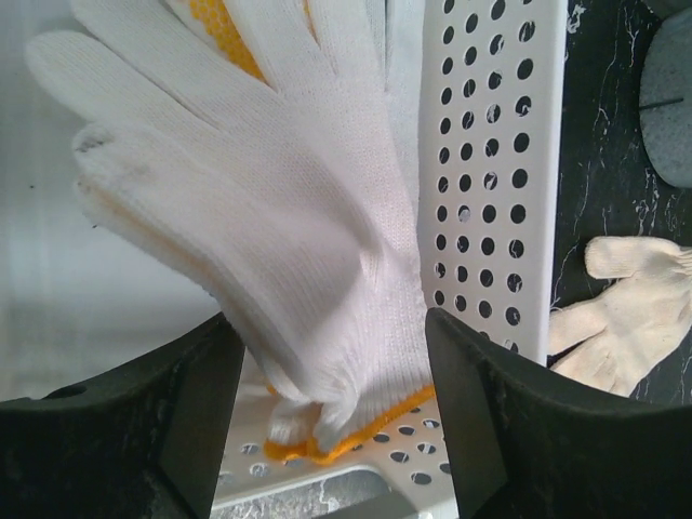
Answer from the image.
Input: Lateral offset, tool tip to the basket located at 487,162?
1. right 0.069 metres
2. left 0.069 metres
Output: 1. right 0.069 metres
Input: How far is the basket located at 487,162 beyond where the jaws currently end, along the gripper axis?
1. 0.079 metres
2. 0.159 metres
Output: 1. 0.079 metres
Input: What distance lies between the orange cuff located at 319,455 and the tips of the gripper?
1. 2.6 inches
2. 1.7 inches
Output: 1. 2.6 inches
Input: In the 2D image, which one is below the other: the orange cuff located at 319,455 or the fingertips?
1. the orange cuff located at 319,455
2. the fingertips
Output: 1. the orange cuff located at 319,455
